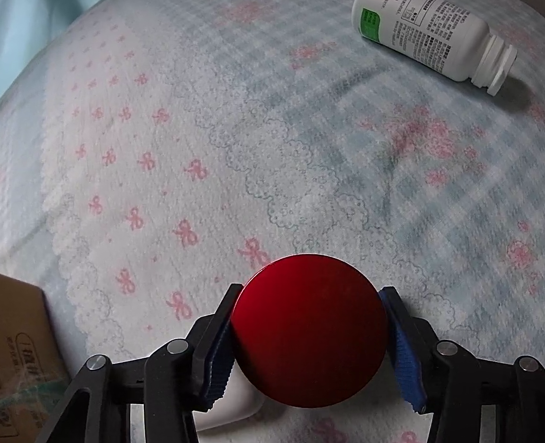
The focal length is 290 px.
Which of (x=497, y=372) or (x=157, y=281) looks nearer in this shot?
(x=497, y=372)

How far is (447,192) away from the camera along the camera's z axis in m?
0.125

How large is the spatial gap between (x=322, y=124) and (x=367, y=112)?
2.7 centimetres

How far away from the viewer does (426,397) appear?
5.7cm

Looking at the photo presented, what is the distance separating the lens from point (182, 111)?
182 mm

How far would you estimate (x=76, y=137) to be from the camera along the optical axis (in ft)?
0.674

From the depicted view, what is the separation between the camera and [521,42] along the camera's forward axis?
5.61 inches

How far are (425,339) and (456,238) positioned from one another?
64mm

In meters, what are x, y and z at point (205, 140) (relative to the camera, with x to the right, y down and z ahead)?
(-0.041, -0.048, 0.168)

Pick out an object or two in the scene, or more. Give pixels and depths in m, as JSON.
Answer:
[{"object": "white pill bottle", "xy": [432, 35], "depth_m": 0.124}, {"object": "red-lidded jar", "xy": [309, 331], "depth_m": 0.088}, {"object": "bedspread", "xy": [219, 142], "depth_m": 0.165}]

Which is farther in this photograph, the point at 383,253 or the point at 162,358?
the point at 383,253

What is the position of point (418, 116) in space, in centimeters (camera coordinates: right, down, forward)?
(8.2, -6.1, 14.3)

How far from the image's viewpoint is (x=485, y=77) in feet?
0.395

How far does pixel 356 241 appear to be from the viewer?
0.129 meters

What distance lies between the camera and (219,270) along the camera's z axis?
0.459 ft

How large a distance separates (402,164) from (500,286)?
80 mm

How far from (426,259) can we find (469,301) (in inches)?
1.16

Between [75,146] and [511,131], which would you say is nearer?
[511,131]
